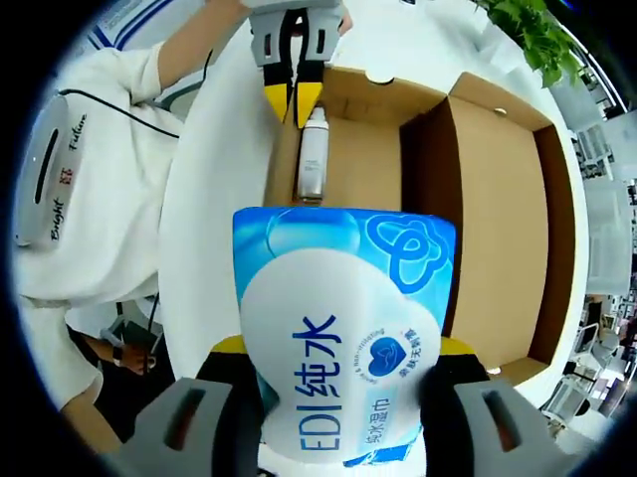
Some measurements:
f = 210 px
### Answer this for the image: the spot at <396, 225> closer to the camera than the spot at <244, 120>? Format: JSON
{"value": true}

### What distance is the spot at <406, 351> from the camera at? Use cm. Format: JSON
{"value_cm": 6.3}

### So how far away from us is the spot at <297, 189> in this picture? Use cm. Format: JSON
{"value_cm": 20.0}

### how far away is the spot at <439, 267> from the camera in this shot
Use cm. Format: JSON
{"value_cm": 7.4}

